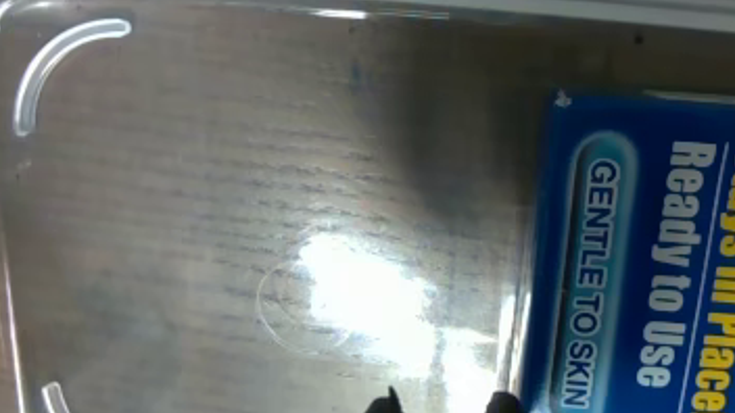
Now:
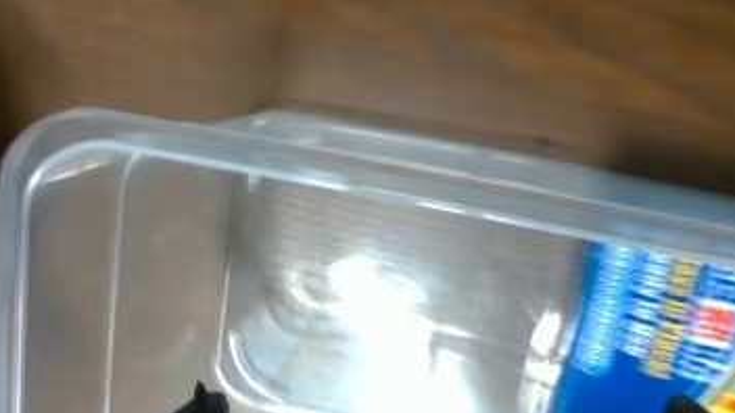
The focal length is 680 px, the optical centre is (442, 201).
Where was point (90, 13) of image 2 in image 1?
out of view
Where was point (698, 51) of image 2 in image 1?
out of view
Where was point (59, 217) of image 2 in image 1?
out of view
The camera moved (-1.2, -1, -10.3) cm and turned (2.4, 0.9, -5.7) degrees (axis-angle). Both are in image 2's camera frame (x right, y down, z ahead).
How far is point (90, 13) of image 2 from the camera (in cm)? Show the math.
Match in image 1: out of view, so can't triangulate
Depth by eye ≈ 21.9 cm
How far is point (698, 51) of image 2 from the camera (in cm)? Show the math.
Match in image 1: out of view, so can't triangulate
Depth by eye ≈ 20.7 cm
